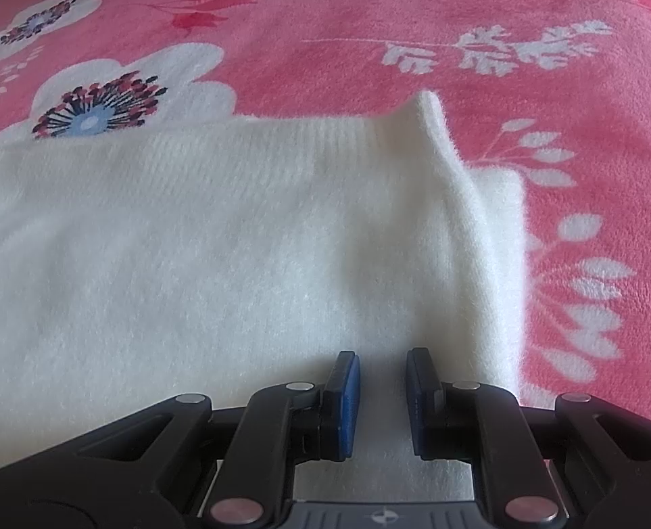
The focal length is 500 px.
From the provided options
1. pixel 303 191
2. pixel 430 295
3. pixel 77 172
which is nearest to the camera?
pixel 430 295

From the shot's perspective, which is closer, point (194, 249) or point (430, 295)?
point (430, 295)

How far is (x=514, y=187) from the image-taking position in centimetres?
19.5

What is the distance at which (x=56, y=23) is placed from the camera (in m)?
0.554

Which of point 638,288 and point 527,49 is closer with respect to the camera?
point 638,288

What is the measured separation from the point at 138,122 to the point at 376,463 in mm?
293

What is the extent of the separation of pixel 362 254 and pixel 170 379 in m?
0.081

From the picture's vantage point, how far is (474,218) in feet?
0.557

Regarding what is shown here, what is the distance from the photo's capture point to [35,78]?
0.433 m

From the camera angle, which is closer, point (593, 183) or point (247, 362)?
point (247, 362)

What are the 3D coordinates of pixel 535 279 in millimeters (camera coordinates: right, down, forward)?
(82, 6, 187)

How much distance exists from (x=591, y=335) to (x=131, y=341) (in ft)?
0.554

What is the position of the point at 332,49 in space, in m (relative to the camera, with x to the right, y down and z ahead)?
(0.003, -0.153, 0.340)

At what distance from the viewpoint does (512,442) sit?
0.238 ft

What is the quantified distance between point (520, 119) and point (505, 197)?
0.278ft

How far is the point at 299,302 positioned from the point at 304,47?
0.249 meters

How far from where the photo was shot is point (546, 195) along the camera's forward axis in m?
0.213

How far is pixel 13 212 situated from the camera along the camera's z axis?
0.265 metres

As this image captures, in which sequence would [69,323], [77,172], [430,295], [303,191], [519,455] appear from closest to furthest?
[519,455], [430,295], [69,323], [303,191], [77,172]

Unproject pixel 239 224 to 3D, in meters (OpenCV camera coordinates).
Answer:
(-0.036, -0.016, 0.207)

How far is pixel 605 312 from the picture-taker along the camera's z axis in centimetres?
17.2

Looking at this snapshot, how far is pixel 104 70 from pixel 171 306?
0.326 m

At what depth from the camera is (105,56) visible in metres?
0.425
